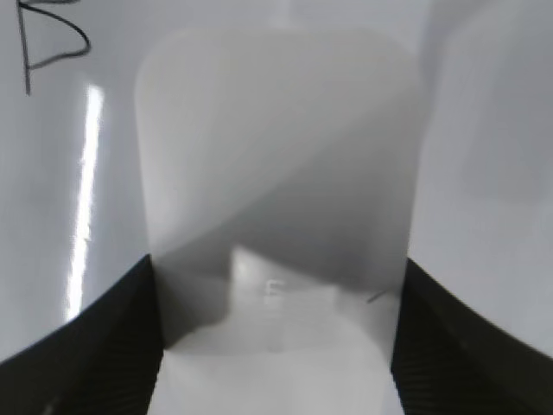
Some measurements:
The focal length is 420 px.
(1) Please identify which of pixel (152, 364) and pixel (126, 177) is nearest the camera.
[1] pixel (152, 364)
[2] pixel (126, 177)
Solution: [1]
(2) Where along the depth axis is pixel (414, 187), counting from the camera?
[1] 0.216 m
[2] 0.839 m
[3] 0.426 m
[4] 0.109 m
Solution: [1]
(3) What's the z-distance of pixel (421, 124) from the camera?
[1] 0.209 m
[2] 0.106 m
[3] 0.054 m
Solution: [1]
